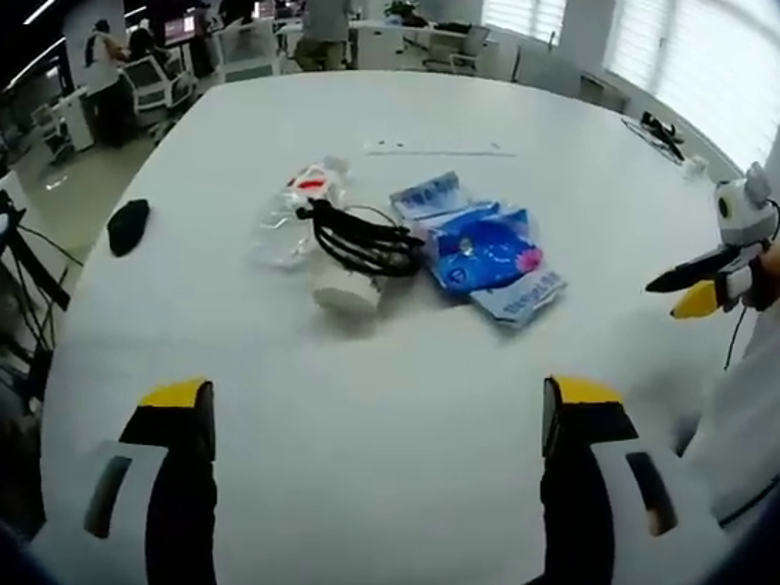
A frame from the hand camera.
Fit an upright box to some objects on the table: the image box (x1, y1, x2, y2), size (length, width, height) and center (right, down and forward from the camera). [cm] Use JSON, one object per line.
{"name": "white cup", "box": [312, 257, 386, 317], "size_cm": [5.6, 2.5, 5.4], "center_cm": [-3.5, 0.3, 25.9]}
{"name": "blue plastic package", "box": [391, 173, 566, 328], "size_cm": [20.9, 13.6, 4.5], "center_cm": [9.3, -5.6, 31.8]}

